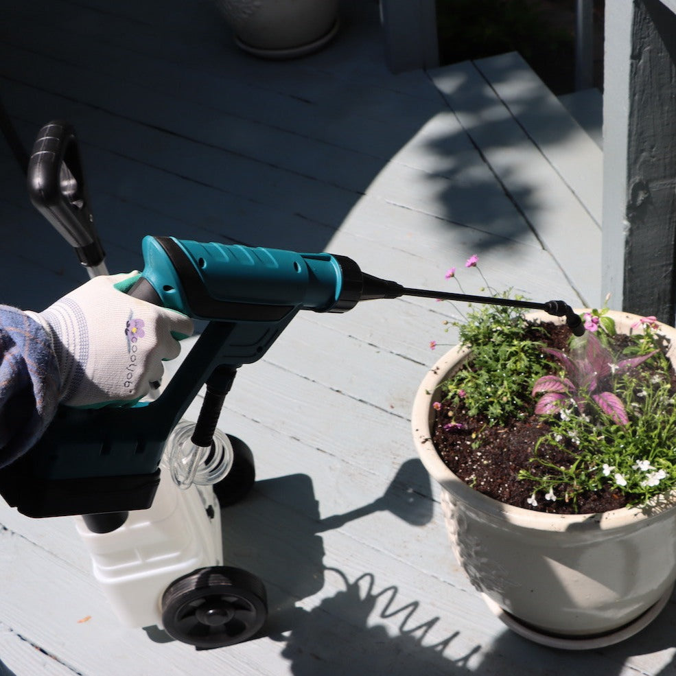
Measure longest side of the black spray nozzle seen at <393, 289>. (Unit: metres) Just the number.

0.30

I want to know how far the pot saucer seen at <580, 640> is from the white knit glove seen at <110, 342>. (Unit: metres) Just the number.

0.86

Would a 0.05 meters slot accommodate the clear tubing widthwise?

Nope

